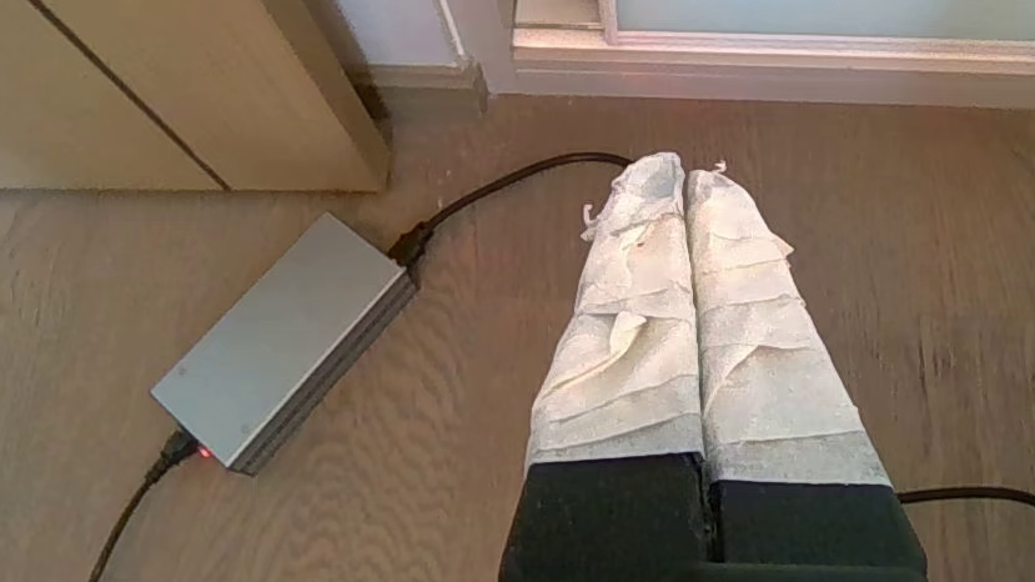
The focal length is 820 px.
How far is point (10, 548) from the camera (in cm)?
67.8
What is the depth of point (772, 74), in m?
0.80
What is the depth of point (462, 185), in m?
0.81
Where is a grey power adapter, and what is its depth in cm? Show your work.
Pixel: (256, 372)
Edges: (196, 439), (377, 249)
Apparent span = √((377 − 196)² + (439 − 249)²) = 262 px
Actual span ≈ 20.5 cm
Depth = focal length × actual span ÷ apparent span = 820 × 20.5 ÷ 262 = 64.2 cm
